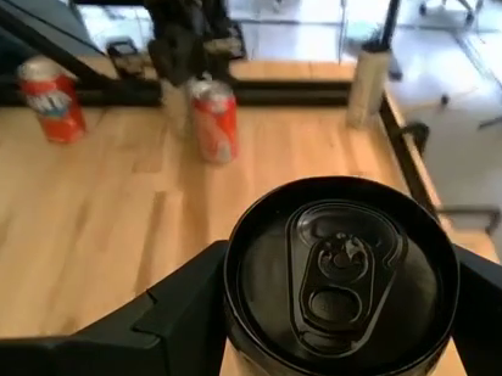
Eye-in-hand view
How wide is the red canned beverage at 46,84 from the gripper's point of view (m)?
Close to 0.066 meters.

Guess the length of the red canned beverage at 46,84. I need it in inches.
I'd guess 5.3 inches.

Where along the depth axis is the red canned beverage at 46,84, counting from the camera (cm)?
About 58.7 centimeters.

